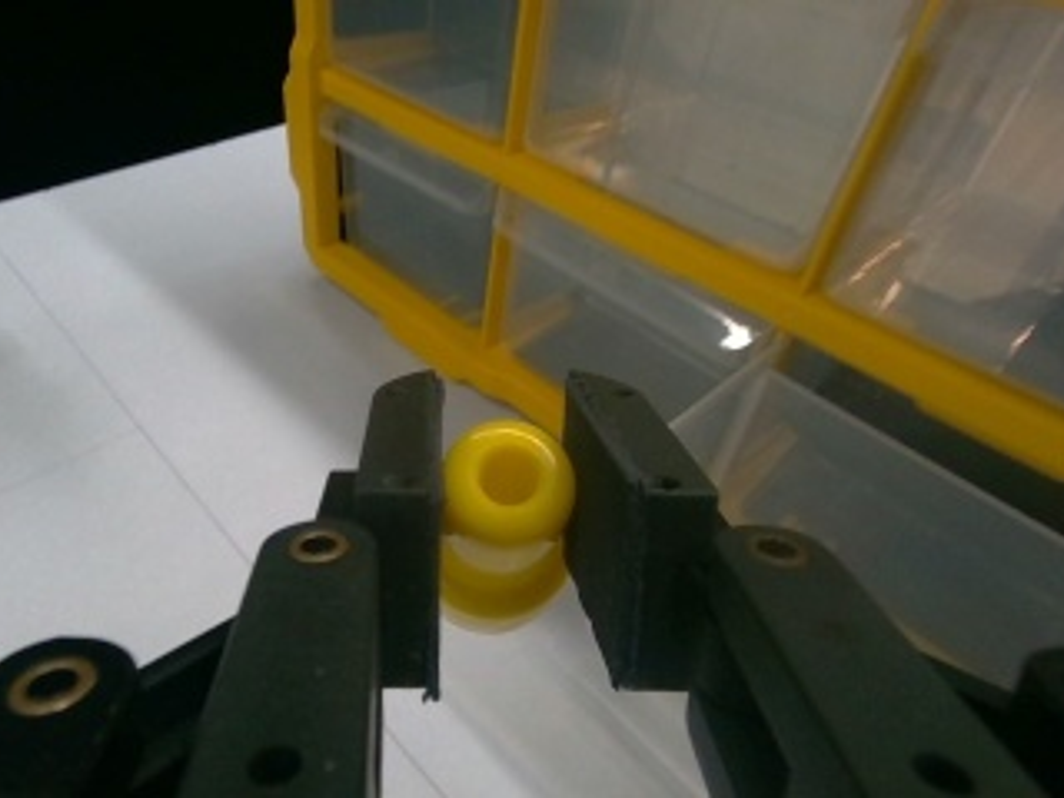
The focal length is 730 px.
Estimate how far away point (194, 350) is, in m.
0.367
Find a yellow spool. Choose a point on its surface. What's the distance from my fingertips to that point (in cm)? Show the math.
Where the fingertips would meet: pixel (494, 440), depth ~ 11.2 cm
Yellow spool: pixel (510, 483), depth ~ 9.4 cm
Forward = object depth - fingertip depth = 9.4 - 11.2 = -1.8 cm
Right of the fingertips ~ 0.1 cm
Down from the fingertips ~ 0.5 cm
Straight-line distance = sqrt(forward**2 + right**2 + down**2) = sqrt((-1.8)**2 + 0.1**2 + 0.5**2) = 1.9 cm
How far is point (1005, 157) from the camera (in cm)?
16.8
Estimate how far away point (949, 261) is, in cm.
18.5
